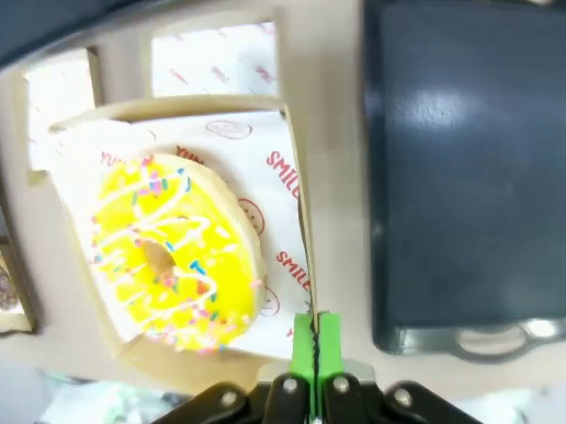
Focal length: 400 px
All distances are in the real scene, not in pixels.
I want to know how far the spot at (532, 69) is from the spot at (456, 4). roughly 94 mm
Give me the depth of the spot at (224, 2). The spot at (224, 2) sits about 344 mm away.
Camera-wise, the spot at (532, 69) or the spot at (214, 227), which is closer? The spot at (214, 227) sits closer.
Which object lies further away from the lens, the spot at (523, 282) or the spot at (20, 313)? I'd go with the spot at (20, 313).
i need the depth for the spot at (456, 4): It's about 303 mm away.
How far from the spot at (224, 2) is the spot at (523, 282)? Straight line: 429 mm.
